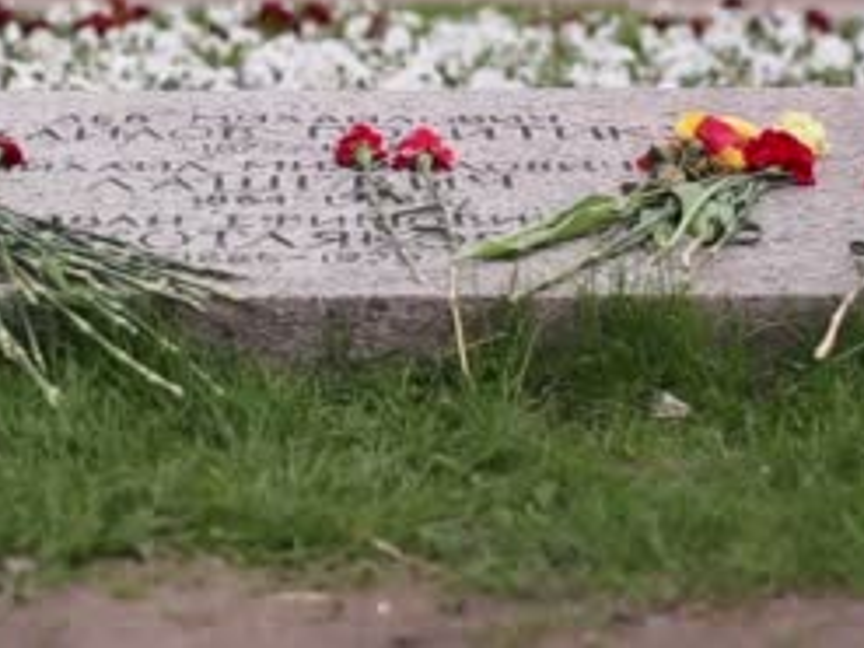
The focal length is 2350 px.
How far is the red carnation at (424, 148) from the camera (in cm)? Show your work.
Endpoints: (390, 155), (457, 155)
Physical size ≈ 14.9 cm
Apparent size = 457 - 390 = 67 px
Depth = focal length * physical size / apparent size = 2350 * 14.9 / 67 = 522.6 cm
